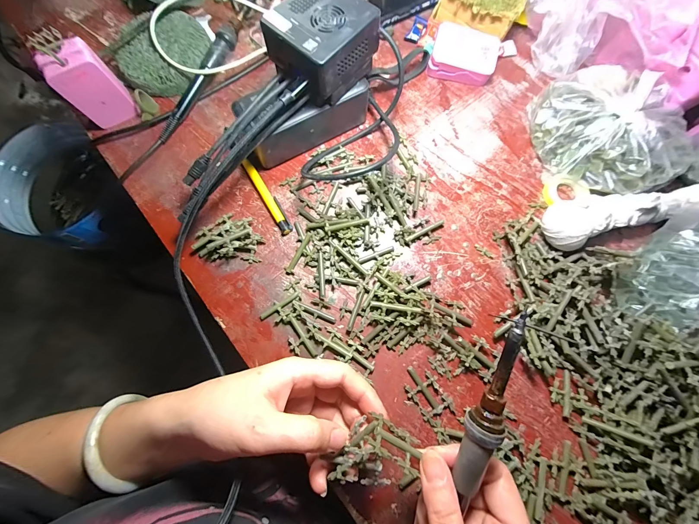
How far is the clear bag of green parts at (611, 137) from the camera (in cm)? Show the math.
Edge pixels: (530, 137), (691, 138)
Real span ≈ 16.2 cm
Apparent span = √((691 - 530)² + (138 - 137)²) = 161 px
Focal length ≈ 300 px
Depth = focal length × real span / apparent span = 300 × 16.2 / 161 = 30.2 cm
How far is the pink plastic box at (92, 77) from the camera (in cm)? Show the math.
Edge pixels: (63, 40), (134, 118)
Real span ≈ 10.8 cm
Apparent span = √((134 - 63)² + (118 - 40)²) = 105 px
Depth = focal length × real span / apparent span = 300 × 10.8 / 105 = 30.9 cm
